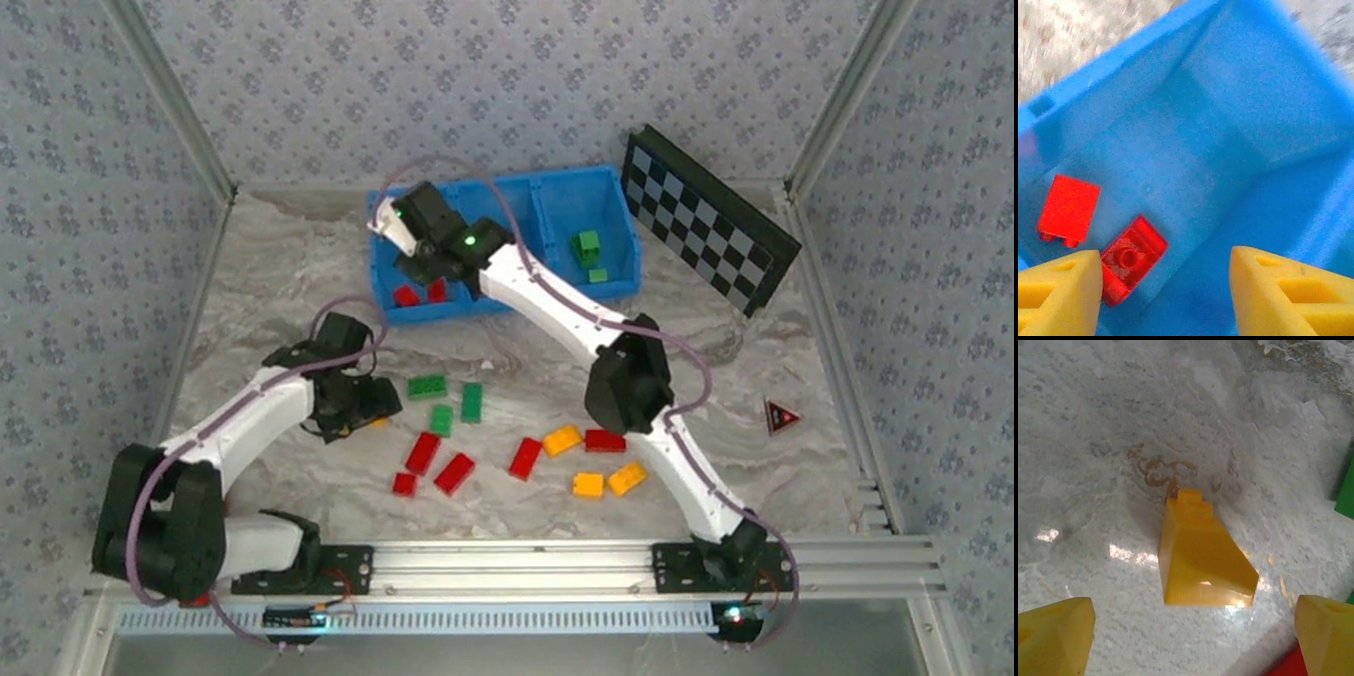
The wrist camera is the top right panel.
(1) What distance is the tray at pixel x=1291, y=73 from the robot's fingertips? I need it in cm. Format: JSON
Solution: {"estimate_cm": 18.8}
